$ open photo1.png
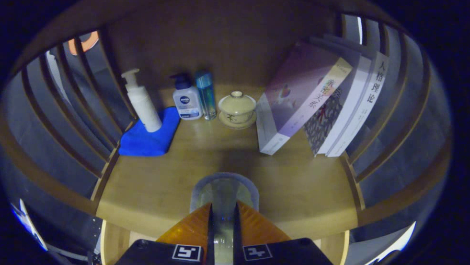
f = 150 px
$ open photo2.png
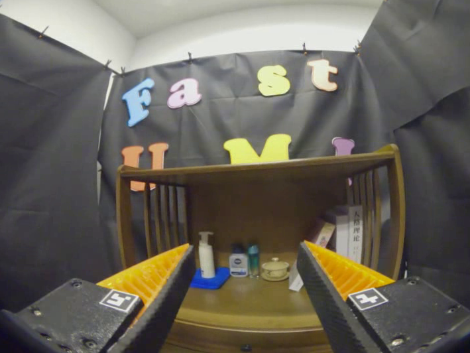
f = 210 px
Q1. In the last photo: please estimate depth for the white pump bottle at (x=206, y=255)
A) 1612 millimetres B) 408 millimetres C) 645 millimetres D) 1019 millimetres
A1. C) 645 millimetres

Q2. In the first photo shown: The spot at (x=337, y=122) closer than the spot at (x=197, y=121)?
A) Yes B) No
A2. A) Yes

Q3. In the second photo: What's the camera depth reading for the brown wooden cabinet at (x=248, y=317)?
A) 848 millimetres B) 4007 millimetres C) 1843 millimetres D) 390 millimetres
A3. D) 390 millimetres

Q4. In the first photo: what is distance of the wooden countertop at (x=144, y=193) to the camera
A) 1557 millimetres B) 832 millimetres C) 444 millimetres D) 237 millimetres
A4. D) 237 millimetres

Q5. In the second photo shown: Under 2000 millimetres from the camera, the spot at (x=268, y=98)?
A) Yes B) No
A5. A) Yes

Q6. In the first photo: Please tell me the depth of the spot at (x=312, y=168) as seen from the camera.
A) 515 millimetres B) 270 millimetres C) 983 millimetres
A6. B) 270 millimetres

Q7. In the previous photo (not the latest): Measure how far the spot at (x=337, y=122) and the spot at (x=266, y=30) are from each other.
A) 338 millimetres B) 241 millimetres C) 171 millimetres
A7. B) 241 millimetres

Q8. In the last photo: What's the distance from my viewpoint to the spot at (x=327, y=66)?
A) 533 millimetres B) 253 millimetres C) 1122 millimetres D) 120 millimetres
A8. C) 1122 millimetres

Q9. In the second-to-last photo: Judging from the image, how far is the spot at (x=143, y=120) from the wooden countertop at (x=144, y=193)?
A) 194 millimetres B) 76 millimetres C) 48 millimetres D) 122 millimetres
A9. A) 194 millimetres

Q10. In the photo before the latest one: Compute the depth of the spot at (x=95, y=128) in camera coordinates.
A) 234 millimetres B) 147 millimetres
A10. A) 234 millimetres

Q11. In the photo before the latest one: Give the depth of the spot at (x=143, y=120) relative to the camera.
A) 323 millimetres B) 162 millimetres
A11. A) 323 millimetres

